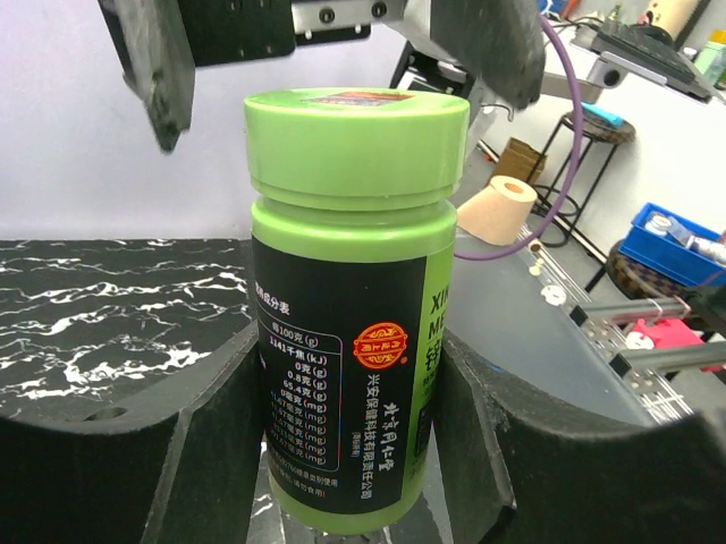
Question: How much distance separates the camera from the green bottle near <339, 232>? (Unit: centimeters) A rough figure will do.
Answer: I'd estimate 9 cm.

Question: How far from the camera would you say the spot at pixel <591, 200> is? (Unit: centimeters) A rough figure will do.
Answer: 253 cm or so.

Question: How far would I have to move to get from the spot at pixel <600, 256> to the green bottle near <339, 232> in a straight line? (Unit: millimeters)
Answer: Looks like 2751 mm.

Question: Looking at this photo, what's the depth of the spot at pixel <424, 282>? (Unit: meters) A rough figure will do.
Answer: 0.10 m, roughly.

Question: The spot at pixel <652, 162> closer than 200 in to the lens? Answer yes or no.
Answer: Yes.

